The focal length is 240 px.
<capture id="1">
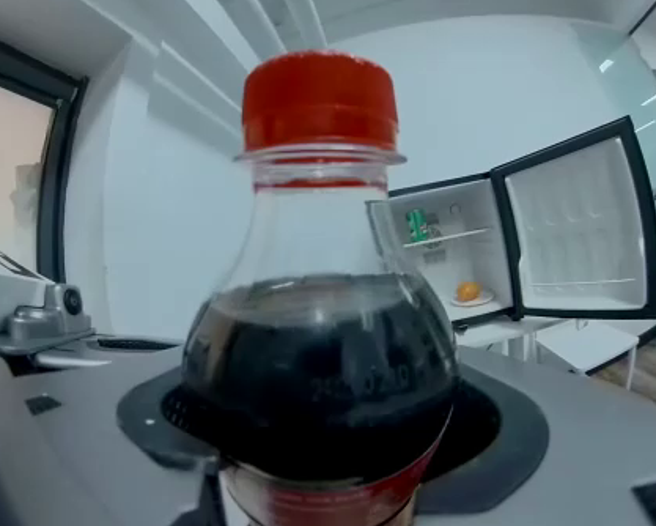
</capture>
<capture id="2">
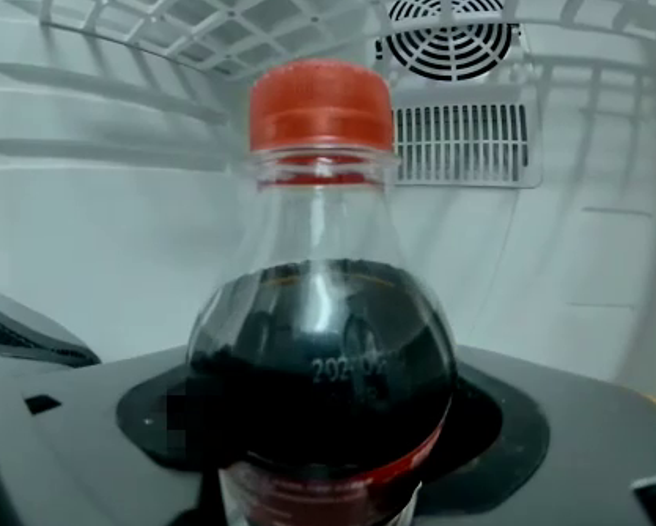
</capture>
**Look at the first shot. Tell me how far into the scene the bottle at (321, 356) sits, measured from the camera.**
6.4cm.

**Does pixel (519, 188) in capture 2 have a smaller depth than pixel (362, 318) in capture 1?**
No.

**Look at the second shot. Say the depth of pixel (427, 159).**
13.3cm.

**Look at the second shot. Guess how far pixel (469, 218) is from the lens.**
13.1cm.

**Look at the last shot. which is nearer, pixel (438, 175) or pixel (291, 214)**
Pixel (291, 214).

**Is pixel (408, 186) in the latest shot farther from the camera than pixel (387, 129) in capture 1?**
Yes.

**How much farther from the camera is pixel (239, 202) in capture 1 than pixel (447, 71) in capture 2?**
95.5cm.

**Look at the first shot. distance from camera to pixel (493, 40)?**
93.3cm.

